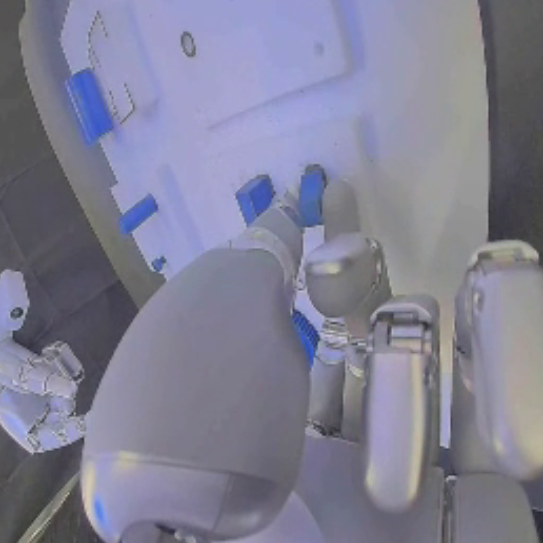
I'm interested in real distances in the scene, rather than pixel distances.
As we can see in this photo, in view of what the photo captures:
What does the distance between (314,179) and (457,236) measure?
70 millimetres

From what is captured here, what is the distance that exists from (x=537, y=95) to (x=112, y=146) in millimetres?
380

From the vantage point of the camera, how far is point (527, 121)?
0.250ft

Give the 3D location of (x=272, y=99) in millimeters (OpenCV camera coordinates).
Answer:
(0, -68, 133)

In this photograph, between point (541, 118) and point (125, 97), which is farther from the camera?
point (125, 97)

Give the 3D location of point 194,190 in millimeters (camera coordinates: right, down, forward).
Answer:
(-62, -52, 224)

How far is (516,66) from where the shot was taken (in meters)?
0.070

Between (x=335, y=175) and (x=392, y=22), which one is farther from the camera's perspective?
(x=335, y=175)

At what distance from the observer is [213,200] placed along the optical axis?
0.214 meters

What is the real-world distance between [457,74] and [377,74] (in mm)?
32

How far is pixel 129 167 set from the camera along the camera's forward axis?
29.4 centimetres

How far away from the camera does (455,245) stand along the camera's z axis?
115 millimetres

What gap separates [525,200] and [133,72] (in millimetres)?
250

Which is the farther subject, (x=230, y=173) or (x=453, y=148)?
(x=230, y=173)

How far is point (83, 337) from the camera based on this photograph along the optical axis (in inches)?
40.19

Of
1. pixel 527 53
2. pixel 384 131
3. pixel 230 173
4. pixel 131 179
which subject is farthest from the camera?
pixel 131 179

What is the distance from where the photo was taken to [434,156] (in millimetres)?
103

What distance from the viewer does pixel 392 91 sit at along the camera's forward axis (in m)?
0.100

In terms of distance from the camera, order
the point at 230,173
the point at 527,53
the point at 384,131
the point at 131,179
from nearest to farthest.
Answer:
the point at 527,53
the point at 384,131
the point at 230,173
the point at 131,179

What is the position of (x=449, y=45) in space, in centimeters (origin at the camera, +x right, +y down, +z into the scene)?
(6.3, -6.6, 7.8)

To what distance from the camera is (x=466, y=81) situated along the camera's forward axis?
0.266ft

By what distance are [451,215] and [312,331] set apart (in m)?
0.136

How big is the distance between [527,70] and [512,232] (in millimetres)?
56
